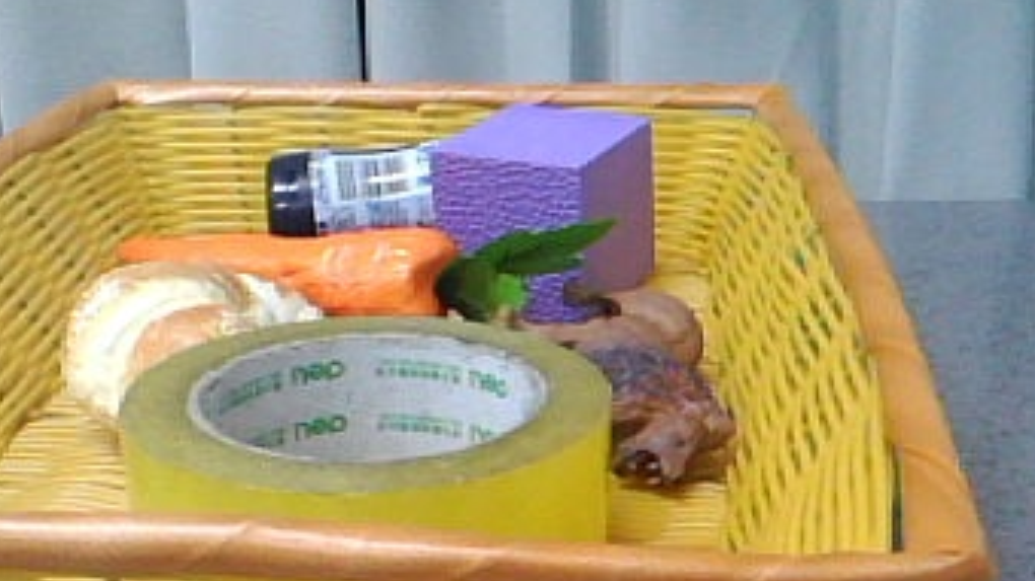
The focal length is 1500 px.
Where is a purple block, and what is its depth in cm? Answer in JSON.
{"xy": [543, 180], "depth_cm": 51.0}
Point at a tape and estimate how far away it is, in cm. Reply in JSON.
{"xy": [369, 430], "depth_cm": 38.4}
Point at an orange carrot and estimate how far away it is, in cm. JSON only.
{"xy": [287, 257], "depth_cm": 51.5}
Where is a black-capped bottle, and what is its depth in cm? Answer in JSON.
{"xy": [348, 187], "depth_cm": 56.6}
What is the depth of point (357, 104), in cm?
61.6
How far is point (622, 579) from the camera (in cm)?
25.4
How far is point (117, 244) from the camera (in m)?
0.57
